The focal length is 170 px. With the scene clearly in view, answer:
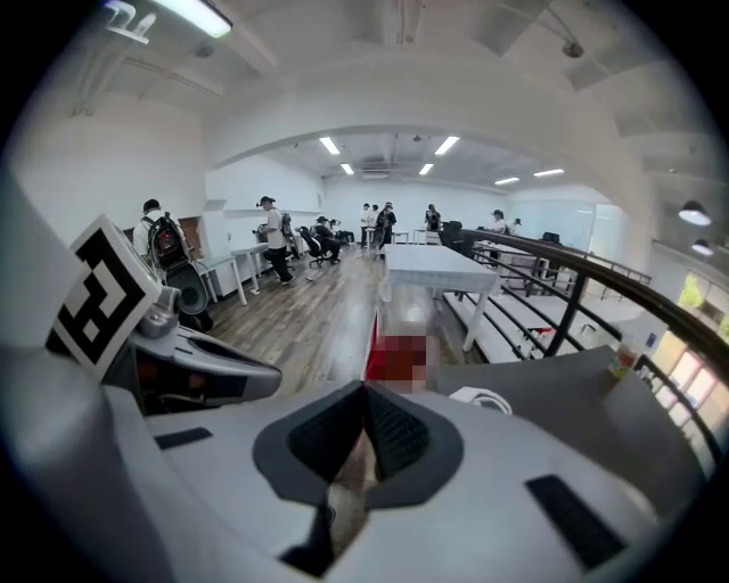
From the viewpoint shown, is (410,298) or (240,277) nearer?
(410,298)

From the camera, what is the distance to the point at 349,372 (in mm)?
1260

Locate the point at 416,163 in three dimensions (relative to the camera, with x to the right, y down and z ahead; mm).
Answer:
(1648, -4233, 4688)

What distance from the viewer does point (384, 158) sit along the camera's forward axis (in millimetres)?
4615

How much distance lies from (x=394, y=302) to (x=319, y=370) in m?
1.338

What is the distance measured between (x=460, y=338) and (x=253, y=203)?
4.129 m

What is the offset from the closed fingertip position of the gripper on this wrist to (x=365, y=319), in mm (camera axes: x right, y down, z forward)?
(2, 241, 1826)

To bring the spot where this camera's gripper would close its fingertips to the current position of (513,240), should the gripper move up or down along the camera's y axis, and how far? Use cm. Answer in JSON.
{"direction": "up", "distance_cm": 45.2}

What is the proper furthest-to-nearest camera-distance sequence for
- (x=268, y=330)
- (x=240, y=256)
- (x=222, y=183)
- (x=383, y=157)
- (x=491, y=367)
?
1. (x=383, y=157)
2. (x=240, y=256)
3. (x=222, y=183)
4. (x=268, y=330)
5. (x=491, y=367)

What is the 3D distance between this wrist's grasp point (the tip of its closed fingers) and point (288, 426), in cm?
5.5

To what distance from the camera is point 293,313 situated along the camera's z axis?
6.768ft

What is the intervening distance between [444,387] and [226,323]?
8.035ft

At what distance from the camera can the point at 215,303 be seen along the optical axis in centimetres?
227.7

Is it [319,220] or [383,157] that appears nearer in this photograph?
[319,220]

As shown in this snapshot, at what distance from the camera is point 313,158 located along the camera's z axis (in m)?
4.139

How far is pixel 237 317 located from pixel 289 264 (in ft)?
7.835

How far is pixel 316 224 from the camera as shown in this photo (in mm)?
3577

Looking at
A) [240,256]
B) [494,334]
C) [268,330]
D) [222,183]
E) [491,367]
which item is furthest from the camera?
[240,256]

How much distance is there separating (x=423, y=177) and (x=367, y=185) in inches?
74.30

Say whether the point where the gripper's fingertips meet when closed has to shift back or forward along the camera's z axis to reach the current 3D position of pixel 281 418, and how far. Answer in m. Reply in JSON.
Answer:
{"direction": "back", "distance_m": 0.046}

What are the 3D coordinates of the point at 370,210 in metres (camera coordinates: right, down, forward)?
(0.176, -2.825, 5.471)

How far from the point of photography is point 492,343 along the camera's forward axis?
1322mm

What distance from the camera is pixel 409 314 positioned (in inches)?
78.22

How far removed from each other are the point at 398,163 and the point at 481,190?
3016mm

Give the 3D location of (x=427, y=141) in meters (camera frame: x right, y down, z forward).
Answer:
(1.595, -3.903, 3.425)

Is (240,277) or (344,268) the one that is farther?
(344,268)

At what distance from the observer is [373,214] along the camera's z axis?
17.984 ft
